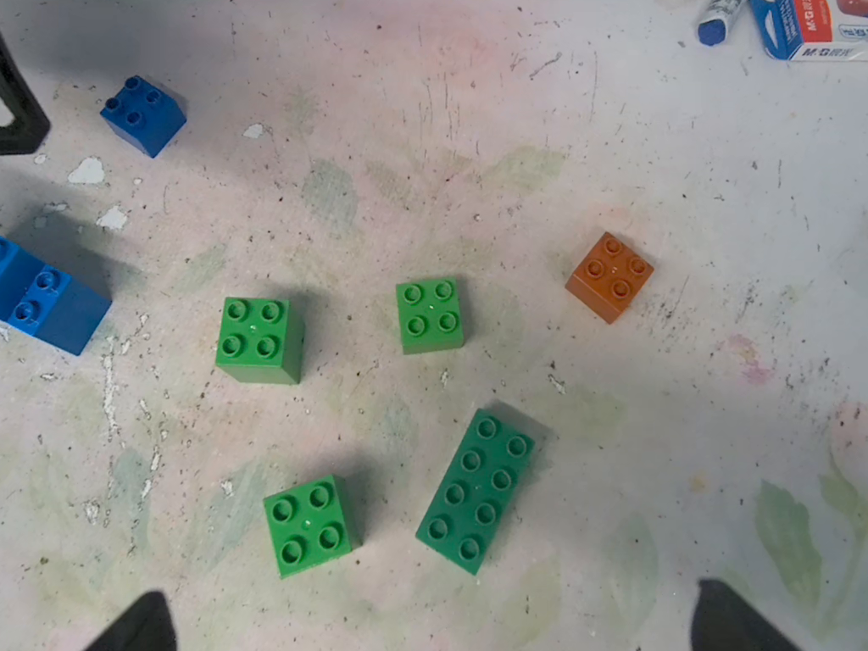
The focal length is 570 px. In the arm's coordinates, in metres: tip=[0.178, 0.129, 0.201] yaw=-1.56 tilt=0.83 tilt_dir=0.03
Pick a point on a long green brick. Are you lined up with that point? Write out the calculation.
Long green brick: pixel (464, 514)
Going straight down, the gripper lands at: (429, 551)
Error right in the image ≈ 0.016 m
Error up in the image ≈ 0.015 m
Image right, in the arm's axes = (cos(yaw), sin(yaw)) = (cos(-1.56), sin(-1.56)) = (0.011, -1.000)
Image up, in the arm's axes = (-sin(yaw), cos(yaw)) = (1.000, 0.011)
Move = error right × image right + error up × image up = 0.016 × (0.011, -1.000) + 0.015 × (1.000, 0.011) = (0.015, -0.016) m
New position = tip + move = (0.178, 0.129) + (0.015, -0.016) = (0.193, 0.113) m
Distance to move = √(0.015² + (-0.016)²) = 0.022 m
Lined up (within 0.02 m)? 0.022 ≥ 0.02, so no
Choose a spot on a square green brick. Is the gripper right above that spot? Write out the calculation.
Square green brick: pixel (306, 517)
Going straight down, the gripper lands at: (429, 551)
Error right in the image ≈ -0.053 m
Error up in the image ≈ 0.013 m
Image right, in the arm's axes = (cos(yaw), sin(yaw)) = (cos(-1.56), sin(-1.56)) = (0.011, -1.000)
Image up, in the arm's axes = (-sin(yaw), cos(yaw)) = (1.000, 0.011)
Move = error right × image right + error up × image up = -0.053 × (0.011, -1.000) + 0.013 × (1.000, 0.011) = (0.012, 0.053) m
New position = tip + move = (0.178, 0.129) + (0.012, 0.053) = (0.190, 0.182) m
Distance to move = √(0.012² + 0.053²) = 0.054 m
Lined up (within 0.02 m)? 0.054 ≥ 0.02, so no
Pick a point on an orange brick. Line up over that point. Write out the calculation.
Orange brick: pixel (611, 274)
Going straight down, the gripper lands at: (429, 551)
Error right in the image ≈ 0.094 m
Error up in the image ≈ 0.124 m
Image right, in the arm's axes = (cos(yaw), sin(yaw)) = (cos(-1.56), sin(-1.56)) = (0.011, -1.000)
Image up, in the arm's axes = (-sin(yaw), cos(yaw)) = (1.000, 0.011)
Move = error right × image right + error up × image up = 0.094 × (0.011, -1.000) + 0.124 × (1.000, 0.011) = (0.125, -0.093) m
New position = tip + move = (0.178, 0.129) + (0.125, -0.093) = (0.303, 0.036) m
Distance to move = √(0.125² + (-0.093)²) = 0.156 m
Lined up already (within 0.02 m)? 0.156 ≥ 0.02, so no
